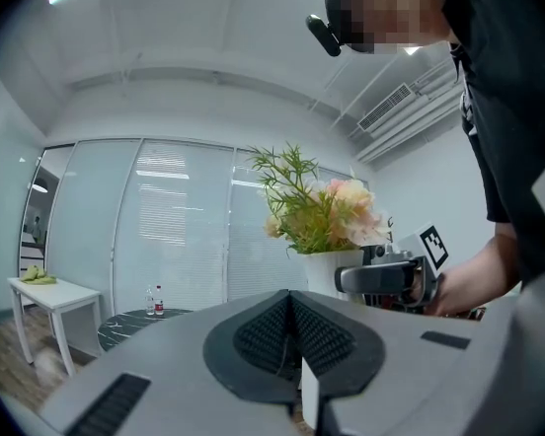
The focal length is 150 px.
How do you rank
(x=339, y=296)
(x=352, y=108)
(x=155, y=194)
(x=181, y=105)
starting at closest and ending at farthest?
1. (x=339, y=296)
2. (x=155, y=194)
3. (x=181, y=105)
4. (x=352, y=108)

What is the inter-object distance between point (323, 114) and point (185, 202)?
263.8 centimetres

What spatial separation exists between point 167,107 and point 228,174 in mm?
1354

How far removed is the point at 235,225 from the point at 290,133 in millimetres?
1508

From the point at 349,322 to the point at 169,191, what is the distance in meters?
1.72

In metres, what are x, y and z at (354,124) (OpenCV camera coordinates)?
(1.517, -1.774, 2.275)

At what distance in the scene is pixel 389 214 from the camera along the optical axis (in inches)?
78.41

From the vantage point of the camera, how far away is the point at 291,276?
1.51 meters

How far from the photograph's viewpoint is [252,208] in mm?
1567

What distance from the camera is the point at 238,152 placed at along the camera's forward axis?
1667 mm

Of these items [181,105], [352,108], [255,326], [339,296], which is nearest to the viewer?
[255,326]

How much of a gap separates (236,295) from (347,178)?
2.17m

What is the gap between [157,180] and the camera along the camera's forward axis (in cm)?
134.2

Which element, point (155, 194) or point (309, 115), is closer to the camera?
point (155, 194)

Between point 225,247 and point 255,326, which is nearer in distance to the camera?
point 255,326

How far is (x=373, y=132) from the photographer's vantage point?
1.78 metres

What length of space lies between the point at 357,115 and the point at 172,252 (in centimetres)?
320.7

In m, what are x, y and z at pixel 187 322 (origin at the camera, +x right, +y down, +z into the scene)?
(-0.047, 0.056, 0.066)

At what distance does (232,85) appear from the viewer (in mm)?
1858

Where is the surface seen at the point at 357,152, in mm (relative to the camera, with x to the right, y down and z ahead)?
(1558, -1227, 2354)

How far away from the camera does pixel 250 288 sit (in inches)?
54.08

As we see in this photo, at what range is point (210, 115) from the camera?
5.439ft

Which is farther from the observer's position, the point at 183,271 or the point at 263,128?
the point at 263,128
